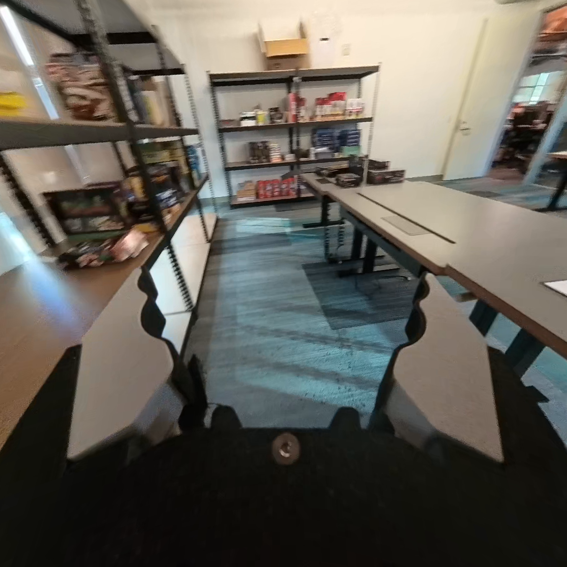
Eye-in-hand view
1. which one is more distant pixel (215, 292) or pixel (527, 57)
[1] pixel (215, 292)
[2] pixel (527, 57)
2
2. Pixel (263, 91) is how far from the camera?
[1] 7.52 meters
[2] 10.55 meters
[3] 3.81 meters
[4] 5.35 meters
3
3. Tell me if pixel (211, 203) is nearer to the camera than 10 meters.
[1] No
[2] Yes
2
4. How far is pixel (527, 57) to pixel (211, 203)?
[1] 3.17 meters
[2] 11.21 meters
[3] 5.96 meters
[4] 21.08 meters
3
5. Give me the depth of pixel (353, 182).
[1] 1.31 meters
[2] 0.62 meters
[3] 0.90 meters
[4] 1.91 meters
4
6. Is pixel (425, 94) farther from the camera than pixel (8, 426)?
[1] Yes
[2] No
1
